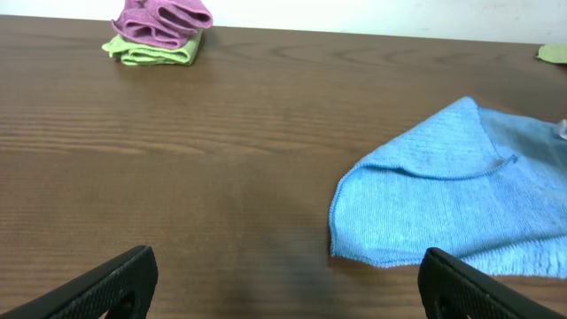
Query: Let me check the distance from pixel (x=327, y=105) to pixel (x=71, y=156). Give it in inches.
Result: 12.1 inches.
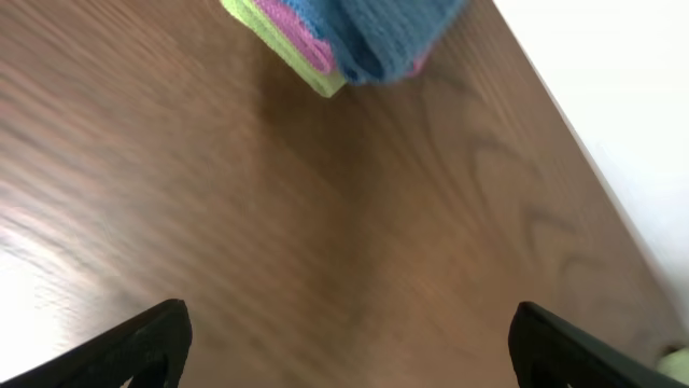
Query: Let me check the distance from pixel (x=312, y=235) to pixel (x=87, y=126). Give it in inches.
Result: 6.2 inches.
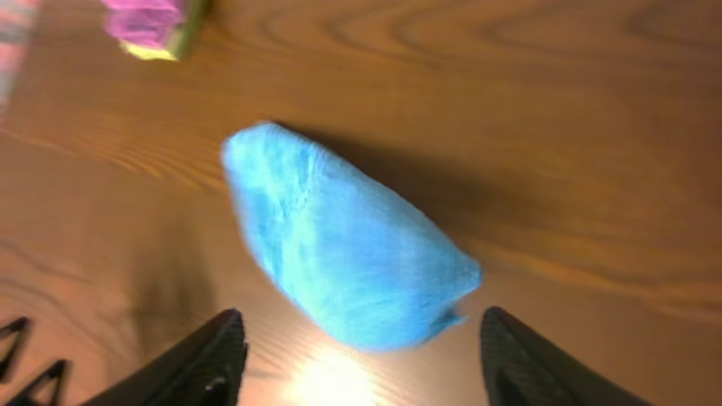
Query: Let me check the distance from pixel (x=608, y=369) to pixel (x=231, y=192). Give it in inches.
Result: 17.7 inches.
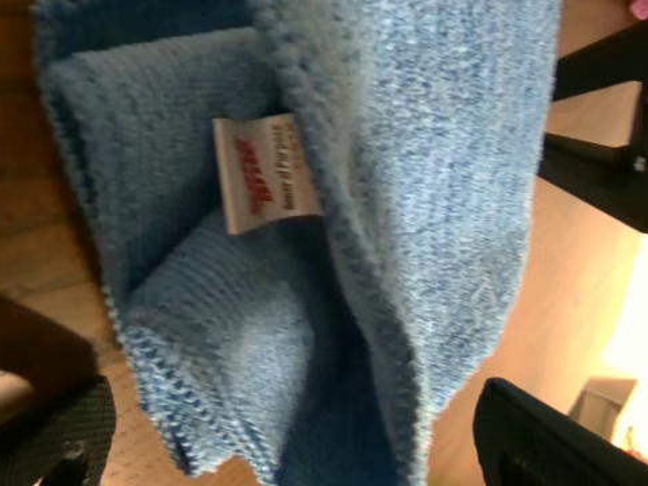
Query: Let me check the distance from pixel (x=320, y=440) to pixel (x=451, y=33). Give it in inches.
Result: 4.1 inches.
